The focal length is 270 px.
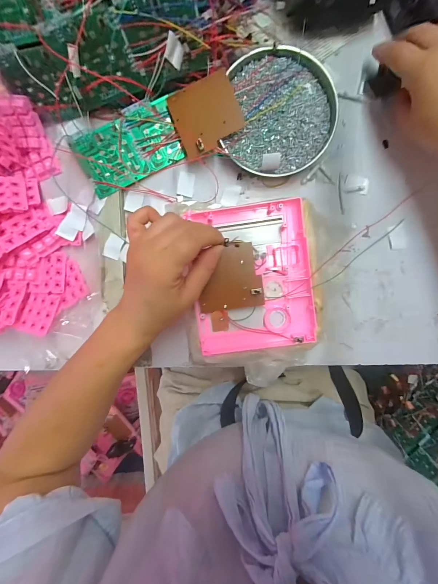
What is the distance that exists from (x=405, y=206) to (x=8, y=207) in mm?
459

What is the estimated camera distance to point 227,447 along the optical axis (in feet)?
0.91

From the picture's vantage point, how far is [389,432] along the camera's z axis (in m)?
0.63

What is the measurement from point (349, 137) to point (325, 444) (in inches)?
13.83

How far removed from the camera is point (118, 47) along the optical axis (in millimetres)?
260

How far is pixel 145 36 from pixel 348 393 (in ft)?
1.67

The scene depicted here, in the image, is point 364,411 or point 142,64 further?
point 364,411

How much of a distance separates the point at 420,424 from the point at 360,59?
2.411 ft

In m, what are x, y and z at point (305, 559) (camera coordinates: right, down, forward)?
(0.056, 0.173, 0.172)

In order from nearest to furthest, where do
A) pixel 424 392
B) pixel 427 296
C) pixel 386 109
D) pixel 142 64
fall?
pixel 142 64 < pixel 386 109 < pixel 427 296 < pixel 424 392

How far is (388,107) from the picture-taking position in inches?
12.07

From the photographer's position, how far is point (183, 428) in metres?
0.40

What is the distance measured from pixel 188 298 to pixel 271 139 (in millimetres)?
216

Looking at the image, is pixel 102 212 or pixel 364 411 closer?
pixel 102 212

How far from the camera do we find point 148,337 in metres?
0.26

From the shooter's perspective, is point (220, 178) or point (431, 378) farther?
point (431, 378)

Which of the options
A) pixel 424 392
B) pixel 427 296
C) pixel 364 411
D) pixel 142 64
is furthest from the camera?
pixel 424 392

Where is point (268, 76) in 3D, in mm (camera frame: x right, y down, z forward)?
(56, -242, 298)

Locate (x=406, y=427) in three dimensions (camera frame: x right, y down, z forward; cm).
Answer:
(44.4, 32.2, 63.0)

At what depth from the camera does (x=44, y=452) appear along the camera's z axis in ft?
0.87

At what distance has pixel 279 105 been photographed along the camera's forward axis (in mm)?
303

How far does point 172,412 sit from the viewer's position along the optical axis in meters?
0.43

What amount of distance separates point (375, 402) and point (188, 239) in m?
0.70
